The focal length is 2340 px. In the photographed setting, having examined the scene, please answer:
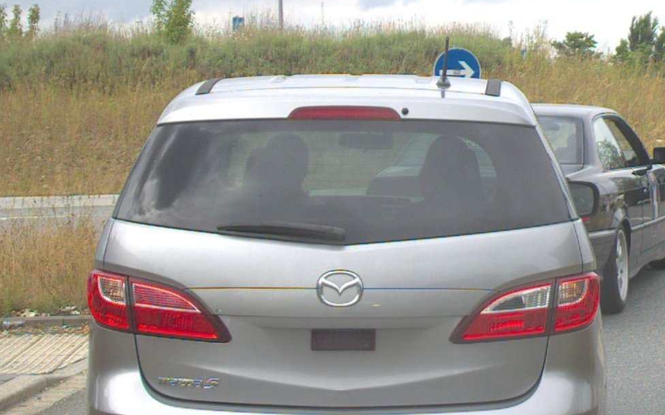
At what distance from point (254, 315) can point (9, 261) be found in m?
9.56

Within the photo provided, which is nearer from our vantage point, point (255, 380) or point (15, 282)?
point (255, 380)

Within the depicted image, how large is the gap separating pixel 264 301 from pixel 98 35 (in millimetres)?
27576

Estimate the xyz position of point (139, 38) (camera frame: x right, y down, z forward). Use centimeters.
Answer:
(-286, -249, 3483)

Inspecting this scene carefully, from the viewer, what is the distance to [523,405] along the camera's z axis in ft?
23.9

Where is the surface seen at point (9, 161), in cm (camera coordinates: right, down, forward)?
(-370, -52, 2702)

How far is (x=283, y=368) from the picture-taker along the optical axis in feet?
24.3

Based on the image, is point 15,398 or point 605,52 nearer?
point 15,398

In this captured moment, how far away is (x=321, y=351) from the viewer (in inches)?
294

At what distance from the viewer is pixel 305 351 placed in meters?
7.47

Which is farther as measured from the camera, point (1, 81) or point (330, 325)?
point (1, 81)

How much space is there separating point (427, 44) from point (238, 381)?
28.5 meters

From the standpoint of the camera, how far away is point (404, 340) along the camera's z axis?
7500 mm

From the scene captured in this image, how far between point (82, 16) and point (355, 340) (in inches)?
1328

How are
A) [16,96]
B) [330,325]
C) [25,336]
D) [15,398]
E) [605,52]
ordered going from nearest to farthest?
[330,325] → [15,398] → [25,336] → [16,96] → [605,52]

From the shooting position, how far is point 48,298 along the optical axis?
49.6ft

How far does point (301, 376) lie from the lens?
24.2ft

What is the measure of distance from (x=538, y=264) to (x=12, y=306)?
26.5 feet

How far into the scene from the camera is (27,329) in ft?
48.0

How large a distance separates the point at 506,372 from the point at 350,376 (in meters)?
0.49

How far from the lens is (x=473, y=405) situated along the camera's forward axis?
288 inches

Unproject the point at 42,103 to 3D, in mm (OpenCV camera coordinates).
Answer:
(-3953, -1410, 32114)

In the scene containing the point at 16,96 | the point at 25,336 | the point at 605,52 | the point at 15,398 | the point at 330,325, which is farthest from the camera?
the point at 605,52
